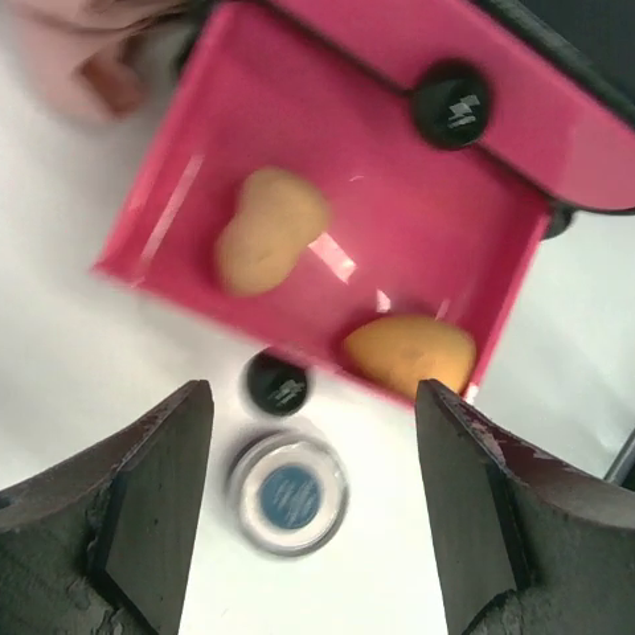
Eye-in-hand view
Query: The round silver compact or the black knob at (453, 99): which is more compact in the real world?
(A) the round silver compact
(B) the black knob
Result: (B)
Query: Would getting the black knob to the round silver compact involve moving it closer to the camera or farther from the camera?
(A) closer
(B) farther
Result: (B)
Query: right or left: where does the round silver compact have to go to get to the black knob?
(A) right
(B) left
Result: (A)
